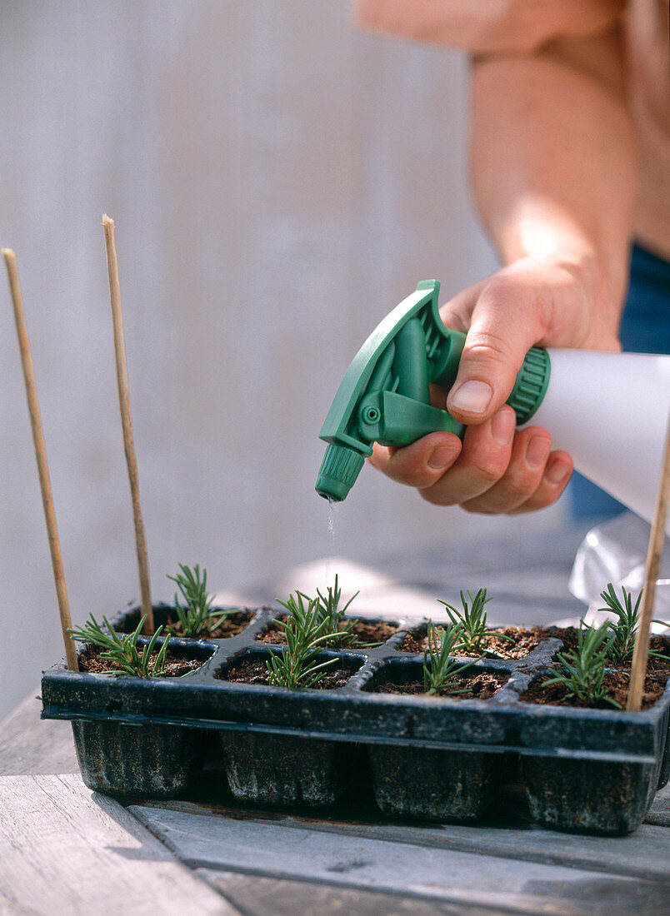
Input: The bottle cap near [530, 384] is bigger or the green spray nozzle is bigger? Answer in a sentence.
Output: Of the bottle cap near [530, 384] and the green spray nozzle, the bigger one in real life is the green spray nozzle.
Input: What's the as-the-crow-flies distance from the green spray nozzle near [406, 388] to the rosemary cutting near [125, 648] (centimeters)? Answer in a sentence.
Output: Between the green spray nozzle near [406, 388] and the rosemary cutting near [125, 648], the distance is 16.0 centimetres.
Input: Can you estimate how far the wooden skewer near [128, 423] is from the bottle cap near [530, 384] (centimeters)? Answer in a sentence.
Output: From the bottle cap near [530, 384] to the wooden skewer near [128, 423] it is 18.4 centimetres.
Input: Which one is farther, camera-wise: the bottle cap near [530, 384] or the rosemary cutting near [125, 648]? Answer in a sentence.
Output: Measured from the camera, the farther of the bottle cap near [530, 384] and the rosemary cutting near [125, 648] is the bottle cap.
